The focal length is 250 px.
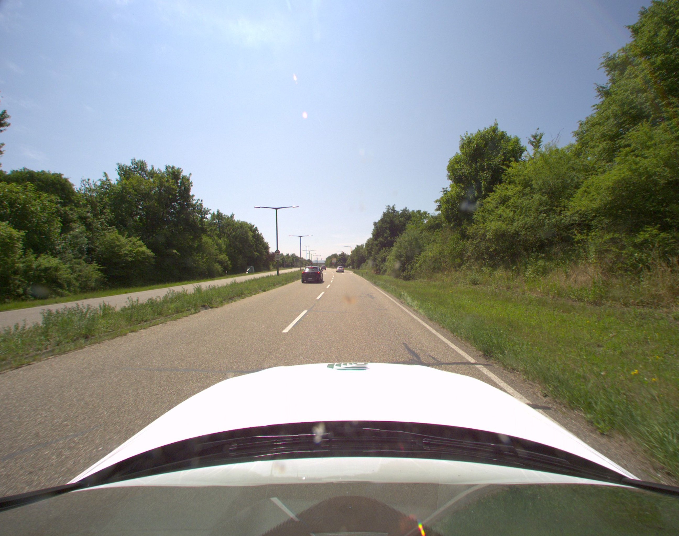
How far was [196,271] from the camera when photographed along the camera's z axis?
35651mm

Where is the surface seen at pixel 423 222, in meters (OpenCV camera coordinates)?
(13.27, -7.35, 42.53)

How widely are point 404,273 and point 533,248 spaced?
14510 millimetres

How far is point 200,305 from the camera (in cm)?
937

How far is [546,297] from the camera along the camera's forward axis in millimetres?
10036

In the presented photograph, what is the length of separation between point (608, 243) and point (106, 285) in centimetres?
3300

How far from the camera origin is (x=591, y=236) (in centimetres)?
1064

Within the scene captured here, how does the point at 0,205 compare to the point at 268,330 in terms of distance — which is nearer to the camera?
the point at 268,330

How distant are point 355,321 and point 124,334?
213 inches

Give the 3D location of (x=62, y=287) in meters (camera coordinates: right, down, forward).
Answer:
(-17.13, 1.28, 15.43)

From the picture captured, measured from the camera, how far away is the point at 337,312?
28.1 ft

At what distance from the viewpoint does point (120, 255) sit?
69.1 feet

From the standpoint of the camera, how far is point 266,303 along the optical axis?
1086 centimetres

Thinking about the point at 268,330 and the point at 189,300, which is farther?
the point at 189,300

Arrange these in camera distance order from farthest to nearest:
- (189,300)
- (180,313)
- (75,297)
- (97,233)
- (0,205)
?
(97,233)
(0,205)
(75,297)
(189,300)
(180,313)

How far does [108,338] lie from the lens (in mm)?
5463

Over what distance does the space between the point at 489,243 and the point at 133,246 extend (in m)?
29.6

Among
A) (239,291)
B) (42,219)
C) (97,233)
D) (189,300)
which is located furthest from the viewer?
(97,233)

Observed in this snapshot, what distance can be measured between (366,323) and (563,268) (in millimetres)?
9621

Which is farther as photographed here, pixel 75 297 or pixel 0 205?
pixel 0 205

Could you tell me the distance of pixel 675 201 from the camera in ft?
28.5

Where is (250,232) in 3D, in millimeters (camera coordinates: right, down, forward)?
(-23622, -8358, 64013)

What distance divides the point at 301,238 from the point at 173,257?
36589mm
